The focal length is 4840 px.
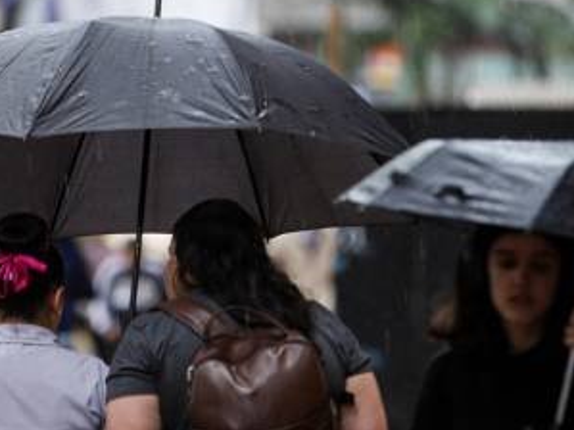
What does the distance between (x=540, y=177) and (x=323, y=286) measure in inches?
1609

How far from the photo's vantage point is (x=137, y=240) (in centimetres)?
1232

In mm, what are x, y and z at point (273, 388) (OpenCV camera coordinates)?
(-28, 355, 9906)

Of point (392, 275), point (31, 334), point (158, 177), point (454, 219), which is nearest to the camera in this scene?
point (454, 219)

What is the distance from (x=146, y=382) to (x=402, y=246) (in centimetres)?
2042

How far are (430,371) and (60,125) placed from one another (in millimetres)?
2199

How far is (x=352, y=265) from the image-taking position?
31.1 m

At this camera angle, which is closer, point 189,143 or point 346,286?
point 189,143

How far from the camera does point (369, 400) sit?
10530mm

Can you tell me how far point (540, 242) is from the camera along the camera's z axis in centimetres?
942

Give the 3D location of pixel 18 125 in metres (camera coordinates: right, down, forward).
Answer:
(-0.64, -0.21, 11.49)

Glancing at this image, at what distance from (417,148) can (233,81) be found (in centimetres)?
218

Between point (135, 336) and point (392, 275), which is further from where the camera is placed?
point (392, 275)

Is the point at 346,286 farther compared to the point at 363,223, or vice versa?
the point at 346,286

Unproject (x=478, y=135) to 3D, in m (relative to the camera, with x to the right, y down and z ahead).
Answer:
(1.19, -0.49, 29.96)

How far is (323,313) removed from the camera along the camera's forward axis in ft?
34.9

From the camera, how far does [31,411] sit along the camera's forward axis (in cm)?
1092

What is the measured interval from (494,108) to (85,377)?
19.0 metres

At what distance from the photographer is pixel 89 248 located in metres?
41.5

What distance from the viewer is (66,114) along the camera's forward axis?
11599 mm

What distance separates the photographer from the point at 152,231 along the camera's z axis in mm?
13310

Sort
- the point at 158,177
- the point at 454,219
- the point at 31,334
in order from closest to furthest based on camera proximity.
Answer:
the point at 454,219, the point at 31,334, the point at 158,177

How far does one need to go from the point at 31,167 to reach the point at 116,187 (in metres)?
0.25
